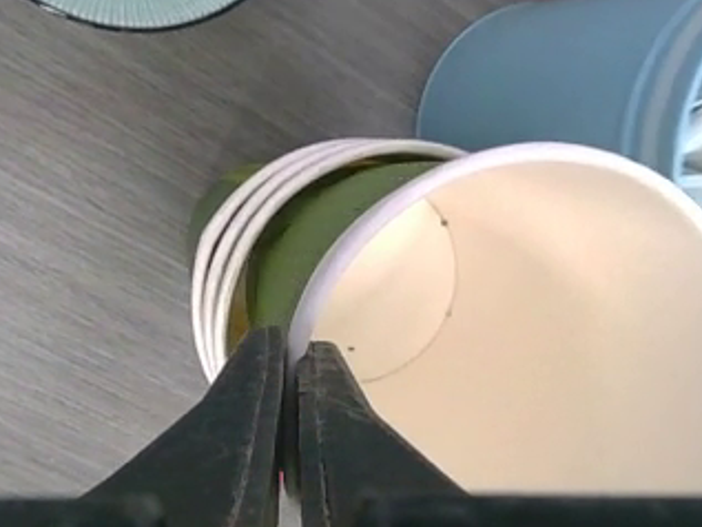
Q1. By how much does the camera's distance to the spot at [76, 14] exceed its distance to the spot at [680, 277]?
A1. The spot at [76, 14] sits 82 millimeters further back.

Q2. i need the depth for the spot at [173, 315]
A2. Somewhere near 332 millimeters.

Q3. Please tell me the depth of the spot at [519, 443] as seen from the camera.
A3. Estimated at 196 millimeters.

